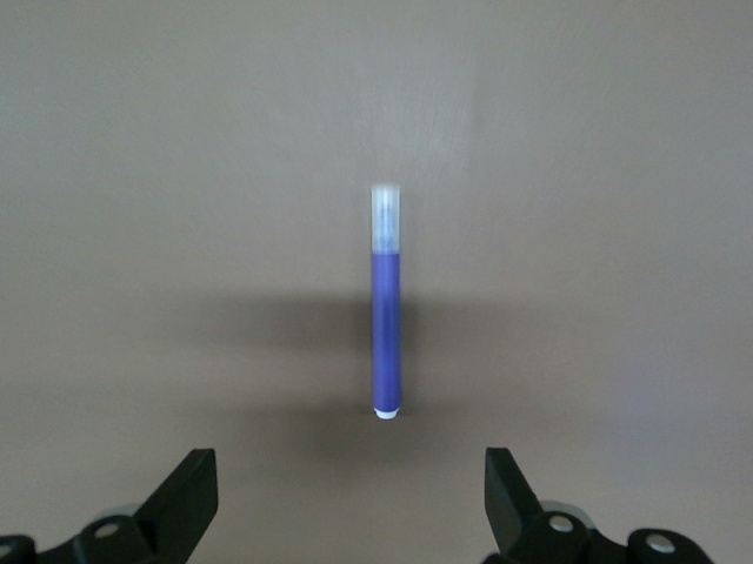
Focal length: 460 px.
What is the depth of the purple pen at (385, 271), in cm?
26.3
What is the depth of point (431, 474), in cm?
27.9
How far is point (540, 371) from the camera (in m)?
0.271
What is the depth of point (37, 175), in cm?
25.4
